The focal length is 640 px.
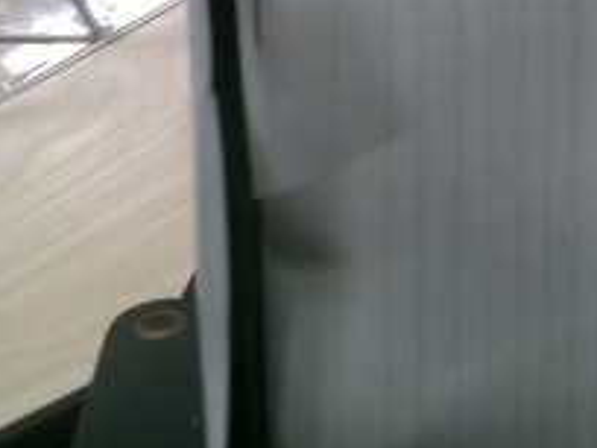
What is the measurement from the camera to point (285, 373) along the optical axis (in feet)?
0.206

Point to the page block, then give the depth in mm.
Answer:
(519, 162), 56 mm

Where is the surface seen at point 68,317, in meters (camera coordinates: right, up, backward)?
(-0.106, -0.043, -0.314)

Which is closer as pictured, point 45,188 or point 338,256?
point 338,256

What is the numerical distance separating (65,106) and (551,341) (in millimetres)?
263

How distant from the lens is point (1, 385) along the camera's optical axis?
32.7 centimetres

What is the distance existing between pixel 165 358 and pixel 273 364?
17mm

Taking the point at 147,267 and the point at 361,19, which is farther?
the point at 147,267

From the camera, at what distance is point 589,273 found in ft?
0.190

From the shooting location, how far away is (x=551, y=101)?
0.181ft

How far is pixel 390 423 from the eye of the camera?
6.3 centimetres

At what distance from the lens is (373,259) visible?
6.0 centimetres

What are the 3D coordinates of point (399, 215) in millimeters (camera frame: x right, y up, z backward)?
(9, 1, -59)

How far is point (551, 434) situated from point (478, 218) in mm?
23

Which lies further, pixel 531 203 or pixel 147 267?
pixel 147 267

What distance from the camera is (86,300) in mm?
311

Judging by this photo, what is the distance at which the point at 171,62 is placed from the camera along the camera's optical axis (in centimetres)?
27.6

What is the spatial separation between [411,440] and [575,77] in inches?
1.50
